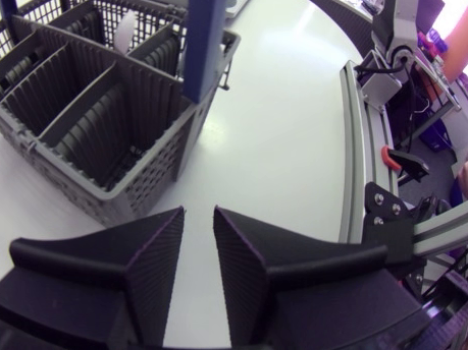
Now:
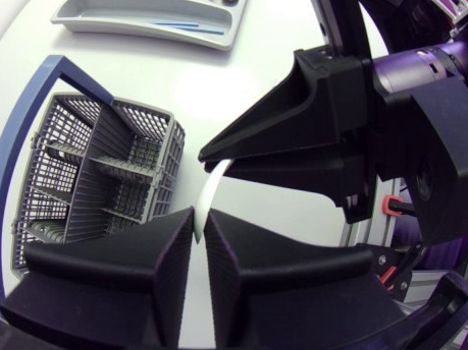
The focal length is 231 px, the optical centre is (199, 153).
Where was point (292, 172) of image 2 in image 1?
moved
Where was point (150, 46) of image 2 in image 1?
hidden
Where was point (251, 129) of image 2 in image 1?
moved
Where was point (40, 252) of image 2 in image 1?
on the gripper
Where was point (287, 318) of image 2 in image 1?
on the gripper
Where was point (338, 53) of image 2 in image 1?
moved
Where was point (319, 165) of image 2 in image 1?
moved
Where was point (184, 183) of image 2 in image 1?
hidden
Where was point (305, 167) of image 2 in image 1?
moved
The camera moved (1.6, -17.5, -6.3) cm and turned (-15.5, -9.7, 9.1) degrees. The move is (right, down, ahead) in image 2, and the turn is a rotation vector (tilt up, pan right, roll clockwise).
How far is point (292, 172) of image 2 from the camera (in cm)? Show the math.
In image 1: it moved, so can't triangulate
Estimated depth ≈ 10.9 cm
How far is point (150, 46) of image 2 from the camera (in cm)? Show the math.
In image 1: hidden, so can't triangulate
Estimated depth ≈ 36.3 cm
